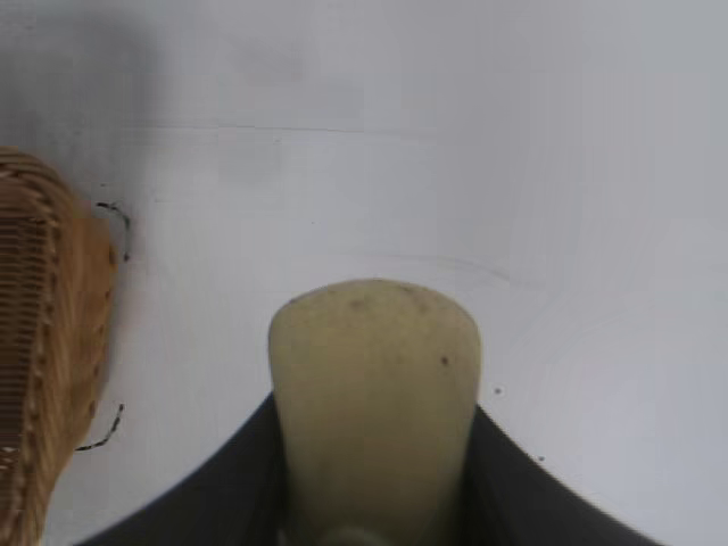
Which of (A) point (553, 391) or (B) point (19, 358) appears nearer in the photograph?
(B) point (19, 358)

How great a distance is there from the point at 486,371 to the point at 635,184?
13.3 centimetres

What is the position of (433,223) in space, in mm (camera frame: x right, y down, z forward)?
(38, -21, 331)

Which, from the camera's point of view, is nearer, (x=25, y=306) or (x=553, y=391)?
(x=25, y=306)

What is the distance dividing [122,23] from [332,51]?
0.410 feet

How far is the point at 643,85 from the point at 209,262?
0.867 ft

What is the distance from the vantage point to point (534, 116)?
0.33 m

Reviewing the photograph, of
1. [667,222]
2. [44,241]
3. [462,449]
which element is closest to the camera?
[462,449]

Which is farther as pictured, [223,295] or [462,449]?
[223,295]

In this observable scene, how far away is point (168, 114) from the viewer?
0.34 meters

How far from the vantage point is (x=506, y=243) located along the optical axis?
1.080ft

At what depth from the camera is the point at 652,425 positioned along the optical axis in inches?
12.78

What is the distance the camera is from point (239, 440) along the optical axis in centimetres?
8.9

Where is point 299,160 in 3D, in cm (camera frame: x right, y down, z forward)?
(-3.9, -5.7, 33.6)

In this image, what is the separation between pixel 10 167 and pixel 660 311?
32.8 centimetres

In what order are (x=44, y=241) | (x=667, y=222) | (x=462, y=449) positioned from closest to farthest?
(x=462, y=449), (x=44, y=241), (x=667, y=222)

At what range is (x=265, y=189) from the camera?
13.25 inches

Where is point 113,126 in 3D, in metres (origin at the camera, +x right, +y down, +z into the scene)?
(-0.148, -0.078, 0.342)

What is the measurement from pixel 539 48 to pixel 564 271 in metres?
0.13

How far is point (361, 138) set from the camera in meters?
0.34

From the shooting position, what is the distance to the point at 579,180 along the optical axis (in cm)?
32.8

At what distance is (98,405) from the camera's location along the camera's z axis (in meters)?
0.34

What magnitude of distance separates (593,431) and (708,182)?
5.98 inches
